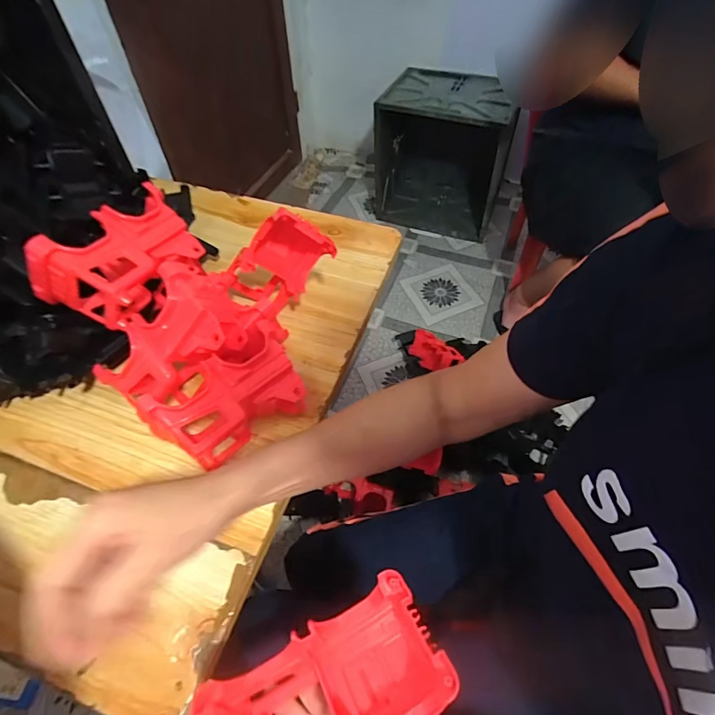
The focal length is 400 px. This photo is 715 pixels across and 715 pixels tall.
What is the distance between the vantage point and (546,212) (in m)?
1.118

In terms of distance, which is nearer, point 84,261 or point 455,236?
point 84,261

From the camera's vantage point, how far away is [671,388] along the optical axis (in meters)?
0.323

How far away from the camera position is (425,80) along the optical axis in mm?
1426

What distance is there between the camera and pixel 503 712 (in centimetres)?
34.9

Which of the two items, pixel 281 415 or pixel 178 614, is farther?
pixel 281 415

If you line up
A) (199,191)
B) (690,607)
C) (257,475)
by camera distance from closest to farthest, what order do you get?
(690,607) → (257,475) → (199,191)

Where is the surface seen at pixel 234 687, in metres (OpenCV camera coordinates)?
(-0.083, 0.223, 0.272)

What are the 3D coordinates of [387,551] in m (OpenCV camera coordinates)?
(0.042, 0.272, 0.564)

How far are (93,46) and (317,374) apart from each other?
93.1 cm

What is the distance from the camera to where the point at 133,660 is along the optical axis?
319 millimetres

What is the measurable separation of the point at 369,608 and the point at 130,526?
18.0cm

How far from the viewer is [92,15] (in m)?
0.821

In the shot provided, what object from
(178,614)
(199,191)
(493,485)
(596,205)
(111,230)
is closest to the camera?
(178,614)

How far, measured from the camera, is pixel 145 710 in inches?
11.86

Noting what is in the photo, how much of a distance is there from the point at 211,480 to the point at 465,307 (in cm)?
115.7

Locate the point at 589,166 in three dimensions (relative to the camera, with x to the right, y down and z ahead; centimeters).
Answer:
(60.0, -49.3, 103.9)

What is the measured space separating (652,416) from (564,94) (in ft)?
3.012

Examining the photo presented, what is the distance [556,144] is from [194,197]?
88.0 centimetres

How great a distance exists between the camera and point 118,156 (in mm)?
571

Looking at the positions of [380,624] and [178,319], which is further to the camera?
[178,319]

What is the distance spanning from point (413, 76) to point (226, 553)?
1.673 m

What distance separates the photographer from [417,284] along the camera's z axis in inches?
54.08
